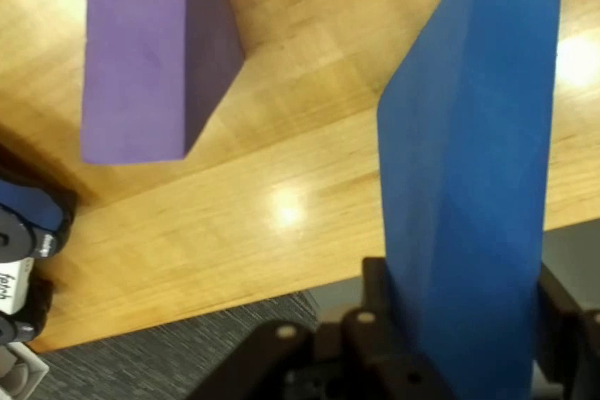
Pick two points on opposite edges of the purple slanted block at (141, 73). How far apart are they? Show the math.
Physical size ≈ 5.7 cm
Opposite edges: (85, 73), (237, 73)
Apparent size = 237 − 85 = 152 px
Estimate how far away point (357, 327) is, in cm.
12.1
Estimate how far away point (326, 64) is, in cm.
22.2
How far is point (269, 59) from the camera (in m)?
0.222
